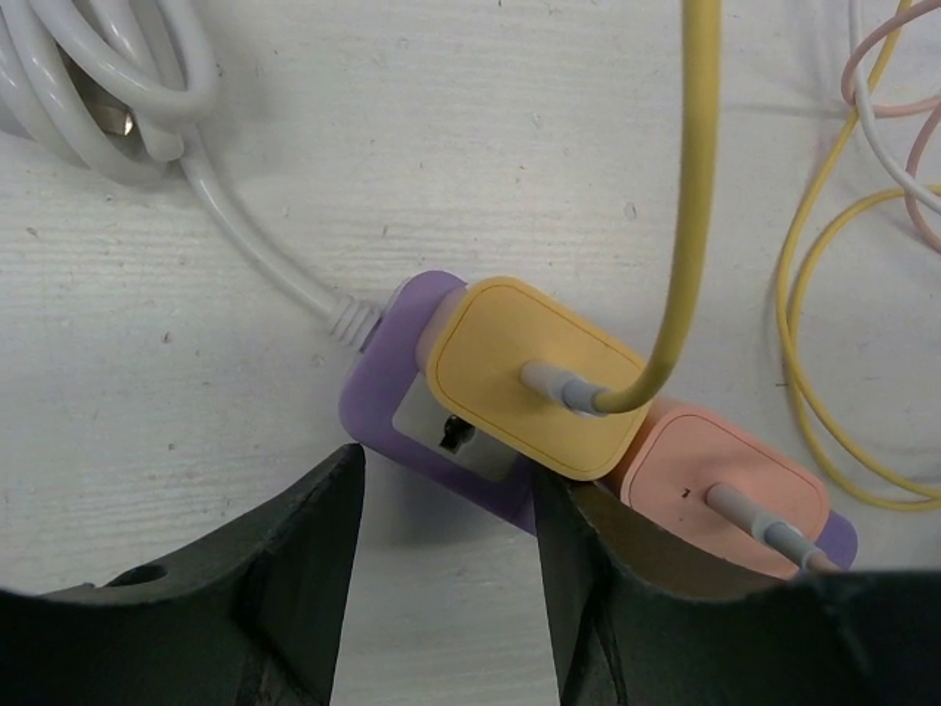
The yellow plug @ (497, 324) is the target; the vertical direction the pink charger needs to travel in the image is up.
Horizontal move in the image needed to bring the pink charger to the yellow plug: left.
To reach the pink charger, the purple socket strip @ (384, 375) would have to move horizontally in the image, toward the right.
